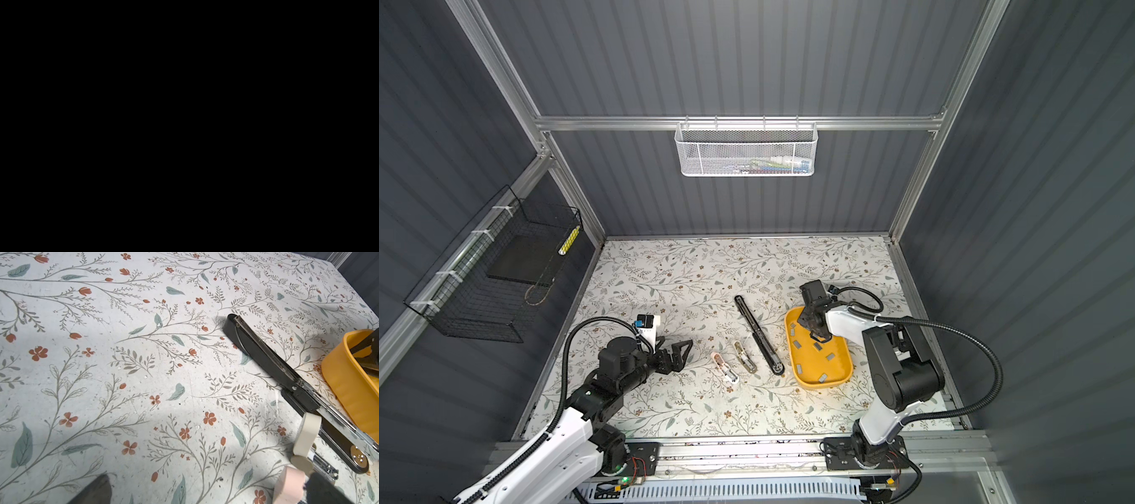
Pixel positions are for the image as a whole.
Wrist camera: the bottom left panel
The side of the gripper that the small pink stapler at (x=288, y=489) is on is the right.
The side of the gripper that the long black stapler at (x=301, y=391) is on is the right.
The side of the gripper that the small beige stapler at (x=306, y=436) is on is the right.
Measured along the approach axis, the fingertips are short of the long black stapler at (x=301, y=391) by 18 cm.
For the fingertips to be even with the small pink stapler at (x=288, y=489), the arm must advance 4 cm.
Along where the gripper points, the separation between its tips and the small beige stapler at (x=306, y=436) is 10 cm.
